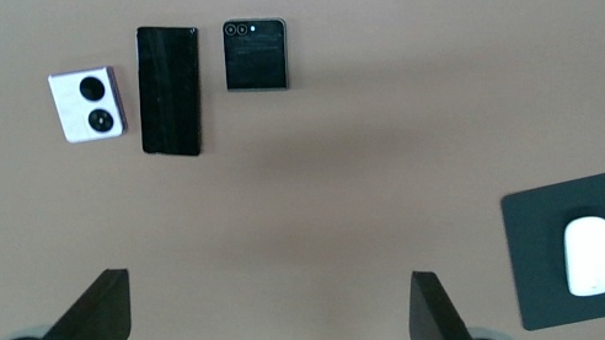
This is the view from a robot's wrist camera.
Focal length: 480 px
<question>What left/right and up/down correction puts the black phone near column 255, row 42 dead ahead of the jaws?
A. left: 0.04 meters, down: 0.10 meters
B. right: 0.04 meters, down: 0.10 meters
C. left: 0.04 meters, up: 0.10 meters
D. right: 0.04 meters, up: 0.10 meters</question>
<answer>C.</answer>
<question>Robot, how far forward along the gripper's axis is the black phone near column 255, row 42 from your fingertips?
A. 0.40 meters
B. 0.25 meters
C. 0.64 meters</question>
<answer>A.</answer>
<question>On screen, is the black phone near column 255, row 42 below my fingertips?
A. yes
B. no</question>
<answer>B.</answer>
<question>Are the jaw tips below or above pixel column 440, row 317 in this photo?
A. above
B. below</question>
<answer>A.</answer>
